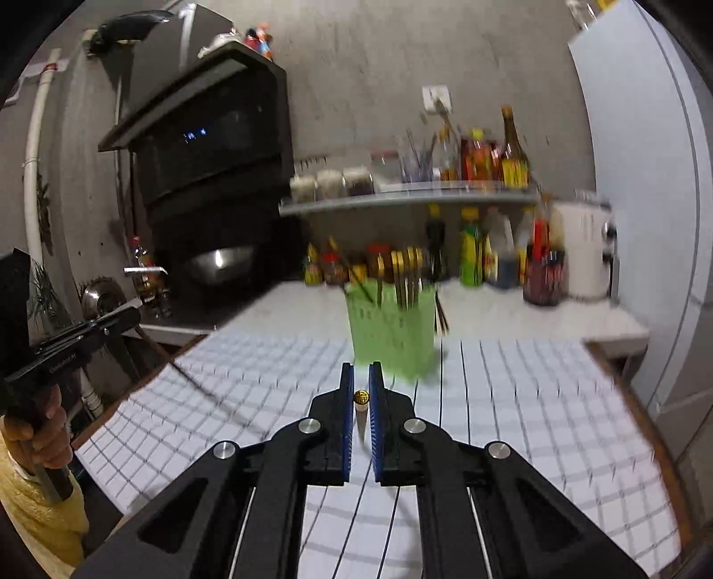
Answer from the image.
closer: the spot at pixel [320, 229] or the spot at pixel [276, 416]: spot at pixel [276, 416]
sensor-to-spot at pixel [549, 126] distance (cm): 61
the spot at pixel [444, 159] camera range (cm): 70
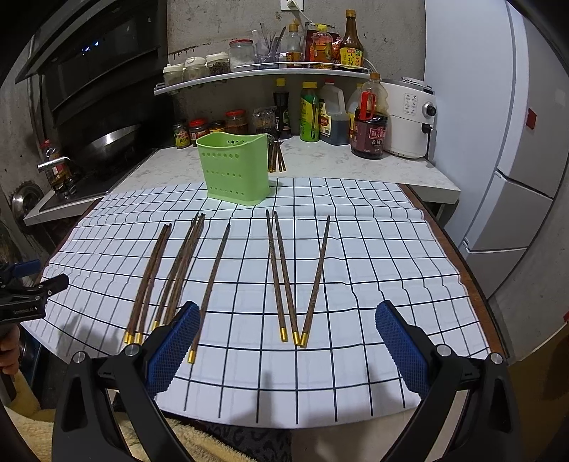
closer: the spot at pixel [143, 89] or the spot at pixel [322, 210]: spot at pixel [322, 210]
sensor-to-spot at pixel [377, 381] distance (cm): 19
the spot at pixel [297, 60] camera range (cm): 58
